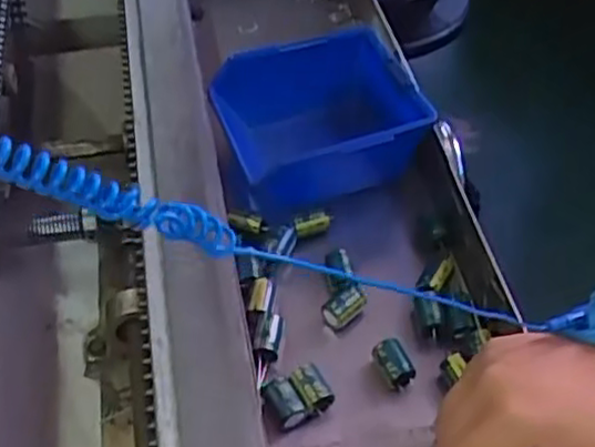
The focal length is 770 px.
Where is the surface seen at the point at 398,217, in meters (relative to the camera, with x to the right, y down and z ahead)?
(0.071, -0.004, 0.546)

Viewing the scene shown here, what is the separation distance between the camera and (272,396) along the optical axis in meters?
0.43

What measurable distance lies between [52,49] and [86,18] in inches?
2.16

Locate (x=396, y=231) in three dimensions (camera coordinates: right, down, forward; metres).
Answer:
(0.069, 0.005, 0.544)

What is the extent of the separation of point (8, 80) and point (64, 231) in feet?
0.52

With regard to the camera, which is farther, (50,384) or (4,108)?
(4,108)

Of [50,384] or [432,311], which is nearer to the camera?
[432,311]

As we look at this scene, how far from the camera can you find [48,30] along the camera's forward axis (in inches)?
29.51

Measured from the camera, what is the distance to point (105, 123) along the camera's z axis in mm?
683

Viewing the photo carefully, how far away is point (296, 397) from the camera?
1.411ft

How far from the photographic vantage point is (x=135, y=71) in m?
0.57

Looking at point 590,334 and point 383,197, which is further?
point 383,197

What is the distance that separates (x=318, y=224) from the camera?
20.50 inches

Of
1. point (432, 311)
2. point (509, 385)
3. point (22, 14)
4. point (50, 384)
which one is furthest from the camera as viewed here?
point (22, 14)

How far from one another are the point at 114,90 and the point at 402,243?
0.30 meters

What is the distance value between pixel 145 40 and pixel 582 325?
0.37m

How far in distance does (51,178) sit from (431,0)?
0.91 metres

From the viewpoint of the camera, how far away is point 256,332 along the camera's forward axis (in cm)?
45.6

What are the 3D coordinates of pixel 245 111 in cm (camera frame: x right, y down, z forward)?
(-3.9, -8.3, 57.5)

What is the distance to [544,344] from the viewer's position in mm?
385

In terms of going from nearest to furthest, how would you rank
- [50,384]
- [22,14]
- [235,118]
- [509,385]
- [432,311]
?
[509,385] → [432,311] → [50,384] → [235,118] → [22,14]

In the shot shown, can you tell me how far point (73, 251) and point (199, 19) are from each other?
0.21 m

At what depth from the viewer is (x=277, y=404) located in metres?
0.43
